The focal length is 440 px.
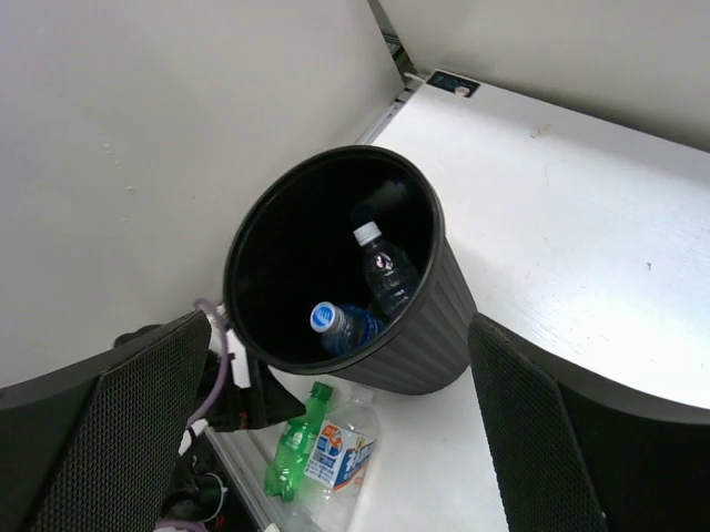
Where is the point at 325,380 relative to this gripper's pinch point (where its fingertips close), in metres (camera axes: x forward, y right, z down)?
(0.514, -0.039, 0.148)

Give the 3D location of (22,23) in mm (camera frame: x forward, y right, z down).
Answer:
(500, -386, -289)

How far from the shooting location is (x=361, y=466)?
1.832 feet

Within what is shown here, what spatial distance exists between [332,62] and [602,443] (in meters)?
0.83

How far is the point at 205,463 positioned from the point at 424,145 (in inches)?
25.57

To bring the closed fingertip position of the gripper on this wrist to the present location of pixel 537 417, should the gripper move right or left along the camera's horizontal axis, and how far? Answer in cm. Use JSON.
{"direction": "right", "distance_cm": 4.5}

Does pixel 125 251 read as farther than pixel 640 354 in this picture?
Yes

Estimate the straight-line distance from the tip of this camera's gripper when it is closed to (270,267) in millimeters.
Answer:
368

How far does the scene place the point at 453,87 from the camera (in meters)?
0.79

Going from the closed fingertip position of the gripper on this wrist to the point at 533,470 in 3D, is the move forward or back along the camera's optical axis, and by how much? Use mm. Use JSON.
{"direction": "back", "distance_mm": 55}

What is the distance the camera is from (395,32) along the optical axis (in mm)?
827

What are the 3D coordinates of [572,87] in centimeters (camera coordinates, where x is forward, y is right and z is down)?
(62.3, 31.5, -26.9)

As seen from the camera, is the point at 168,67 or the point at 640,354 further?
the point at 168,67

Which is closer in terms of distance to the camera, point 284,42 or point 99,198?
point 99,198

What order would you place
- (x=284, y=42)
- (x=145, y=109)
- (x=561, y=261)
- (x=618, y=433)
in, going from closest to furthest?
(x=618, y=433) < (x=561, y=261) < (x=145, y=109) < (x=284, y=42)

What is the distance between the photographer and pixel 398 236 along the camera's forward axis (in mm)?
549

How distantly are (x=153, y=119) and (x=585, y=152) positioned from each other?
63.4cm

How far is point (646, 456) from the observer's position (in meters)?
0.06

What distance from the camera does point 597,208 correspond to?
0.58 meters

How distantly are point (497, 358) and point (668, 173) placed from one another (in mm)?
589

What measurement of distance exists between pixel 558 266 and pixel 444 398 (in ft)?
0.76

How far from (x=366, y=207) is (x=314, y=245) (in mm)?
79

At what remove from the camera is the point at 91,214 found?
0.66 meters

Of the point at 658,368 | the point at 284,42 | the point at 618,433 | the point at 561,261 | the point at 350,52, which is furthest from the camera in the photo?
the point at 350,52

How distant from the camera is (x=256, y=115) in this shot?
2.449 feet

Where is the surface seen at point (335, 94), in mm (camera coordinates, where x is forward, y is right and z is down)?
(828, -38, -341)

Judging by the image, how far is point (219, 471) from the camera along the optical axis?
2.222 ft
